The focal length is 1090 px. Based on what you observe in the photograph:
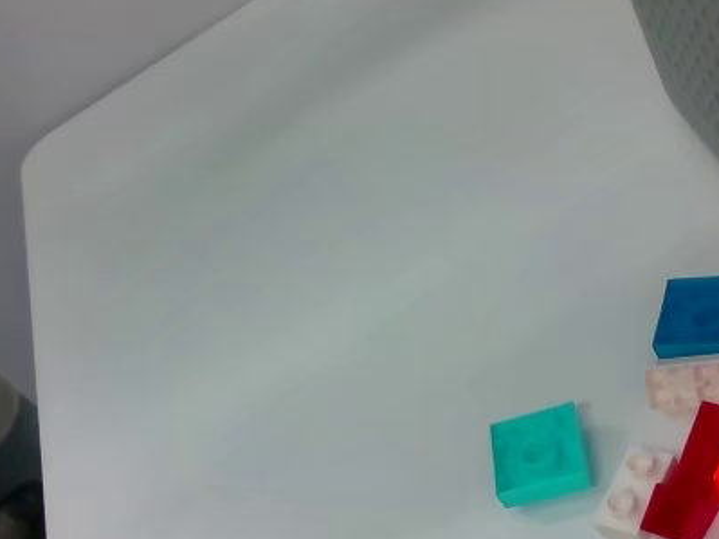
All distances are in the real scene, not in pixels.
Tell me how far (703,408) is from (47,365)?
344 millimetres

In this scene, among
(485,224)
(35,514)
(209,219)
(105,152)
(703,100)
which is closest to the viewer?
(703,100)

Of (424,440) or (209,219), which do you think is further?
(209,219)

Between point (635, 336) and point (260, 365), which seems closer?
point (635, 336)

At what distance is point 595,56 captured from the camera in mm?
522

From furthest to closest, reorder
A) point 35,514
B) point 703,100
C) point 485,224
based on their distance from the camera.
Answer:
point 35,514 > point 485,224 > point 703,100

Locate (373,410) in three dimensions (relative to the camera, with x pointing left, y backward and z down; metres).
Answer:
(-0.006, -0.439, 0.057)

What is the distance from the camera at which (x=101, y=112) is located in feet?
2.372

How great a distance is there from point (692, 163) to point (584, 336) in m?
0.090

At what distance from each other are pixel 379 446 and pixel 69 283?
0.255 metres

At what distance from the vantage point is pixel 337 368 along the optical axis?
464 millimetres

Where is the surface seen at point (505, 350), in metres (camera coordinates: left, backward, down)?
(-0.057, -0.428, 0.032)

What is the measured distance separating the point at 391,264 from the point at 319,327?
43mm

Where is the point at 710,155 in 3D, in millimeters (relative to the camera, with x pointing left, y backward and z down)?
(-140, -445, -45)

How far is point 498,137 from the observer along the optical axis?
1.694ft

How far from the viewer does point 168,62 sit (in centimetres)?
72.5

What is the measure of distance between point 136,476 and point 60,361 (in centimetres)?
11.0

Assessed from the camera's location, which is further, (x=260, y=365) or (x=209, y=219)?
(x=209, y=219)

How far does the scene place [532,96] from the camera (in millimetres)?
524

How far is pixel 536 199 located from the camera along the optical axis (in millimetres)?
477

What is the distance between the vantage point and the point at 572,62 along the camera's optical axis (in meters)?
0.527

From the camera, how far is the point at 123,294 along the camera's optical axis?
22.64 inches

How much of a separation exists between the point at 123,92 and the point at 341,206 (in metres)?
0.255
